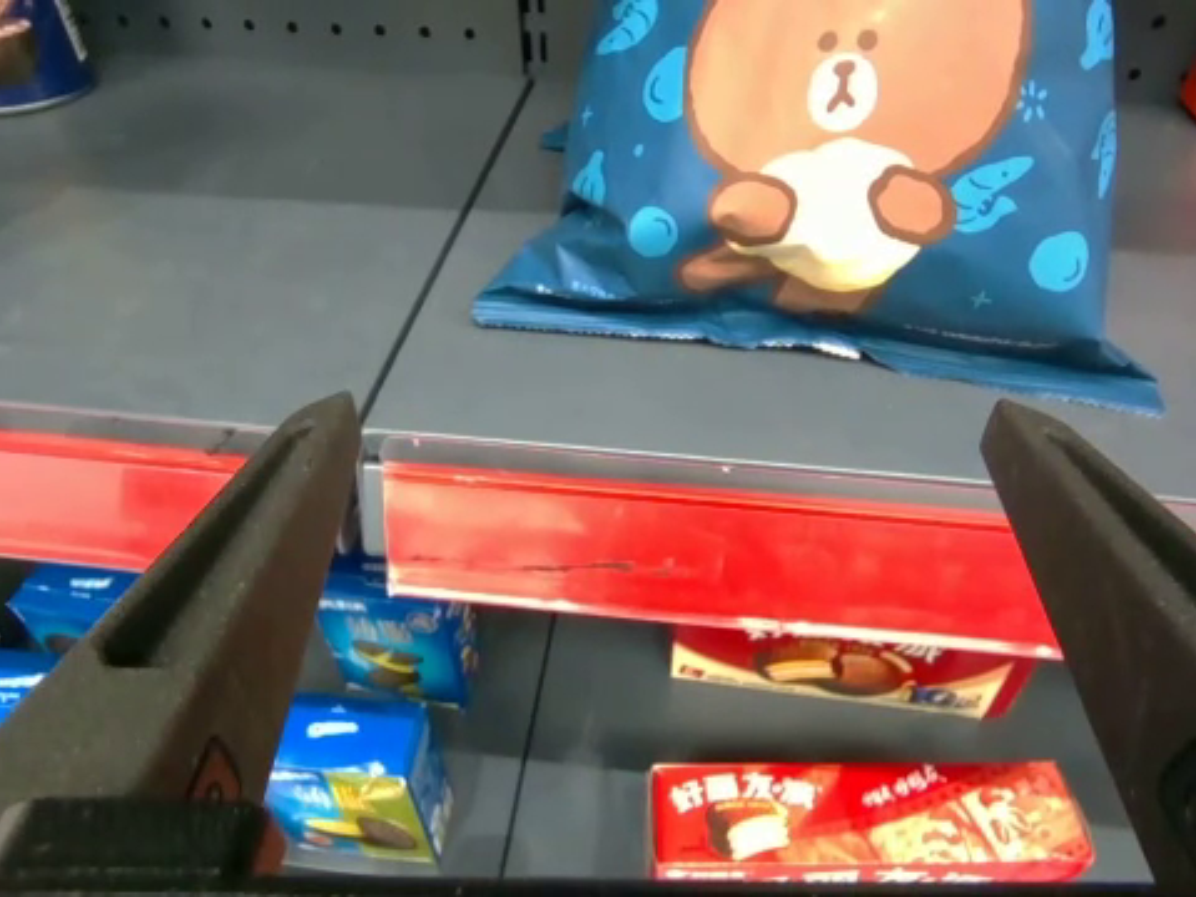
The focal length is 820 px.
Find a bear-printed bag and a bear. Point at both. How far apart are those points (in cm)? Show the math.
Bear-printed bag: at (840, 158), depth ≈ 23.5 cm
Bear: at (848, 90), depth ≈ 23.5 cm
Gap in the image plane ≈ 2.0 cm
Depth gap = 23.5 - 23.5 = 0.0 cm
Total distance = √(gap in the image plane² + depth gap²) = √(2.0² + 0.0²) = 2.0 cm
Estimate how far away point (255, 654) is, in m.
0.085
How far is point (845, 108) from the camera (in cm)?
23.5
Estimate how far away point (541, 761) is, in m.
0.597
